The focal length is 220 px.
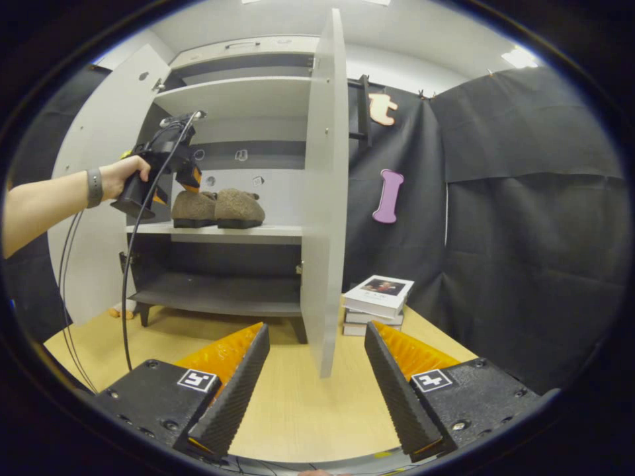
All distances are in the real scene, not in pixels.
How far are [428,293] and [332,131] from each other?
1.15 meters

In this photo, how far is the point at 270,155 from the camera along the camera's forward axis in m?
0.66

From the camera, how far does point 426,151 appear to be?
3.114ft

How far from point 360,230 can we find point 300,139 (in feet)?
1.77

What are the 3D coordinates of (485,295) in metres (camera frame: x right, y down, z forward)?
(0.807, 0.302, 0.734)

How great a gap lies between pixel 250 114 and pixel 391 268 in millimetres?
1005

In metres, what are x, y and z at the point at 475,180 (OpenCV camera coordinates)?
(0.769, -0.326, 0.781)

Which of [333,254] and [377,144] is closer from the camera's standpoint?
[333,254]

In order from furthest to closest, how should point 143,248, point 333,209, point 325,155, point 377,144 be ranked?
point 377,144 > point 143,248 > point 325,155 > point 333,209

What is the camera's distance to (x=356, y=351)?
1.422 feet

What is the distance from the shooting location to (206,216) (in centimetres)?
41.4

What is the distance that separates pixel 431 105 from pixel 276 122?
3.357ft

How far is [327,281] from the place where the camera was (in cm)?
21.5

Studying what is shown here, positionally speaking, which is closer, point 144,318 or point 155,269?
point 144,318

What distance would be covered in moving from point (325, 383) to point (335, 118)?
472 mm

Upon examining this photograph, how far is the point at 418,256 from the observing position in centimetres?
102.0

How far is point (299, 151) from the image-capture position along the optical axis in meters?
0.67

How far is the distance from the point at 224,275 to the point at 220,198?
0.35 meters

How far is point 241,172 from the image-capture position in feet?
2.15

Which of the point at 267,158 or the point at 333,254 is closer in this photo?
the point at 333,254

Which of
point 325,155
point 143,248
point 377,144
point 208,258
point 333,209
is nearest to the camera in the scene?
point 333,209

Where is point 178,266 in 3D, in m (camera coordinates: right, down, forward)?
(-0.502, 0.115, 0.641)

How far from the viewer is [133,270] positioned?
39.6 cm
